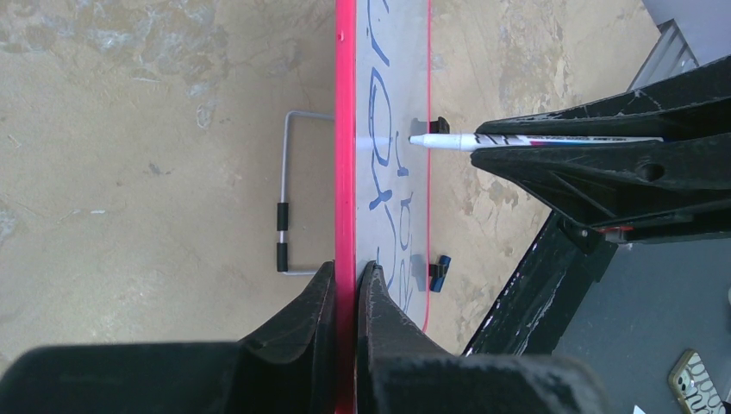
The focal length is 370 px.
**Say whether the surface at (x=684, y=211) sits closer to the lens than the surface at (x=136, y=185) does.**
Yes

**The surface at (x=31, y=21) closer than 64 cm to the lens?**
Yes

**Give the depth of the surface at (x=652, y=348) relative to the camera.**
56.3 cm

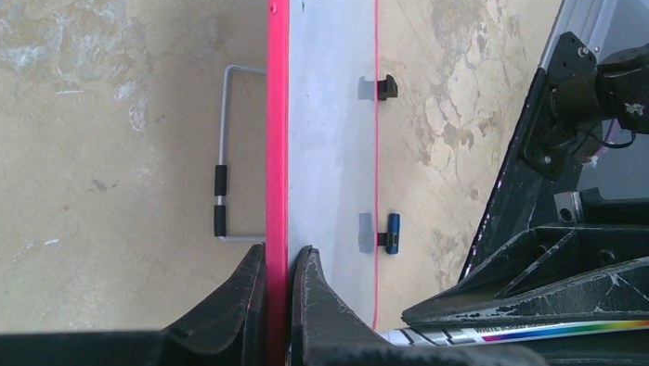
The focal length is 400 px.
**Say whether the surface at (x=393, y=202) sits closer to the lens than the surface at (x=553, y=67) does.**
Yes

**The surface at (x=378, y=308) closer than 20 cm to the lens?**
No

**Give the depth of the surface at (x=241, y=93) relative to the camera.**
35.4 cm

